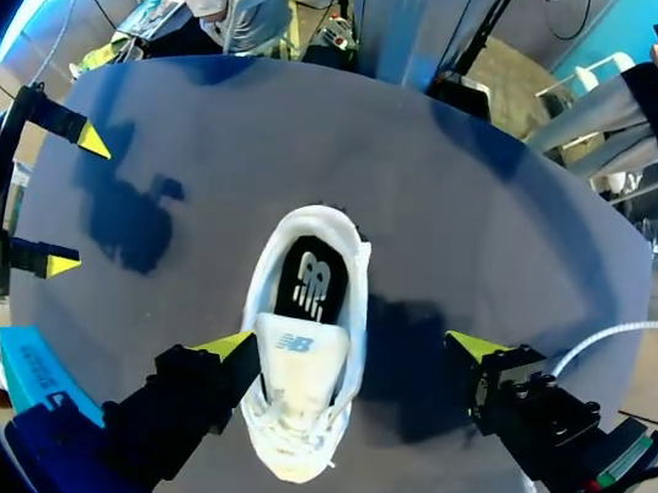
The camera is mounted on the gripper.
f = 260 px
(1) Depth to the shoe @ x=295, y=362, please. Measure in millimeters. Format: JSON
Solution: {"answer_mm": 172}
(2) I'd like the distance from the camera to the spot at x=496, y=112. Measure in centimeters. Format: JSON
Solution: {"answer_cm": 110.5}
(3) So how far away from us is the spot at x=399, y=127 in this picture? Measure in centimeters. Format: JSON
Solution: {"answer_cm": 29.2}
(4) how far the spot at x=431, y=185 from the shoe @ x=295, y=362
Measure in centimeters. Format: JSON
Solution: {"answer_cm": 23.7}
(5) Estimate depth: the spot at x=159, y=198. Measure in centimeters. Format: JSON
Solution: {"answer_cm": 29.1}
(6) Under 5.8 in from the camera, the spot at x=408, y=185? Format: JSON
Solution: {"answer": false}
